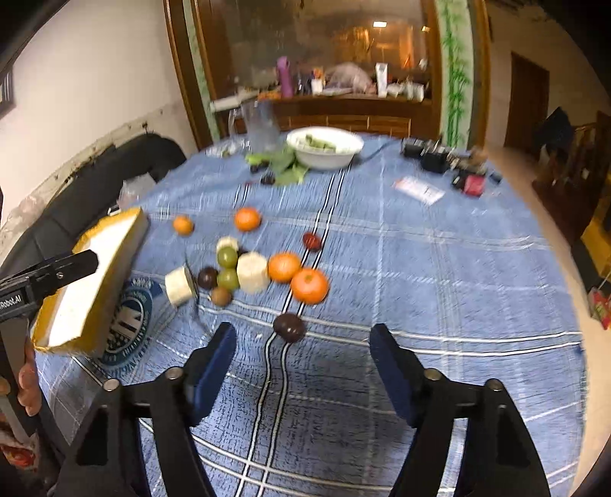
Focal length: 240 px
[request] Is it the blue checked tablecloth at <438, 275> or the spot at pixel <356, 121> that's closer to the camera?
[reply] the blue checked tablecloth at <438, 275>
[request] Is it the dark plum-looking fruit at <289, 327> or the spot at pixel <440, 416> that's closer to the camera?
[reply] the spot at pixel <440, 416>
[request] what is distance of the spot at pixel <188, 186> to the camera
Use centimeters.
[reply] 46.6 cm
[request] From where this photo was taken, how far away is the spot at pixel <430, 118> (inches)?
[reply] 31.9 in
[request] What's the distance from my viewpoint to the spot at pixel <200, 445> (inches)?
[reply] 5.3 in
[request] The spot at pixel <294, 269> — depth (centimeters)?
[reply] 23.2 cm
